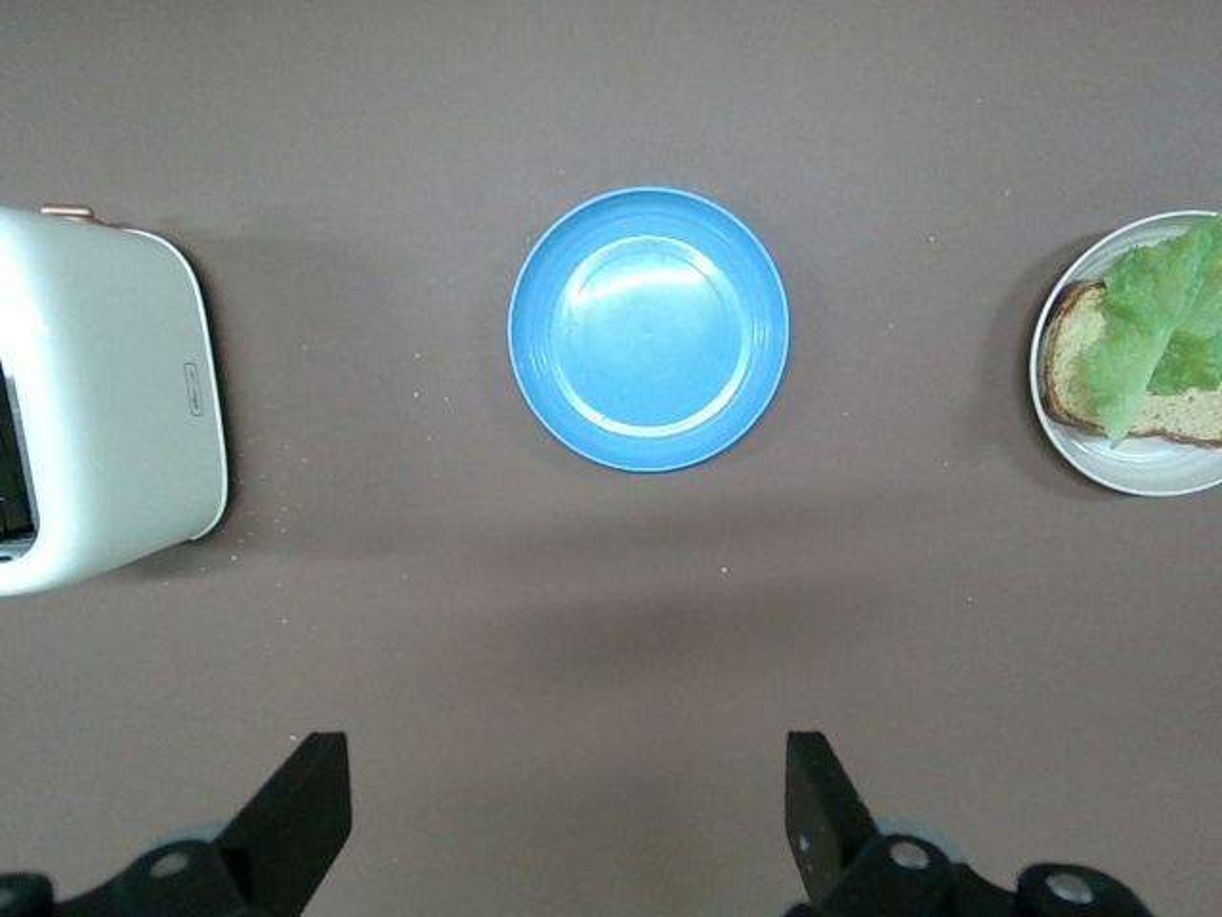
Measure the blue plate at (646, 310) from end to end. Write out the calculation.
True span ≈ 20.0 cm
Endpoints: (648, 188), (648, 470)
Apparent span = 470 - 188 = 282 px
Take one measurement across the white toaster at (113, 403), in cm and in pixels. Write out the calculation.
True span ≈ 21.7 cm
Endpoints: (113, 228), (113, 566)
Apparent span = 566 - 228 = 338 px
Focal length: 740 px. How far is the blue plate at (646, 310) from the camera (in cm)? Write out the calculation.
Depth = focal length · true span / apparent span = 740 · 20.0 / 282 = 52.5 cm
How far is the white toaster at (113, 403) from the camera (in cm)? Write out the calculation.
Depth = focal length · true span / apparent span = 740 · 21.7 / 338 = 47.5 cm
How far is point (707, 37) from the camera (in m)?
0.515
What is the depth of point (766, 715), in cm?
59.3
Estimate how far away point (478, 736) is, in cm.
60.4
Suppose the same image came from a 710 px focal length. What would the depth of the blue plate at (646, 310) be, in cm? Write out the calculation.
Depth = focal length · true span / apparent span = 710 · 20.0 / 282 = 50.4 cm
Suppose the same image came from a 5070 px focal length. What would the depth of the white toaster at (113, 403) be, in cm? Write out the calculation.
Depth = focal length · true span / apparent span = 5070 · 21.7 / 338 = 325.5 cm
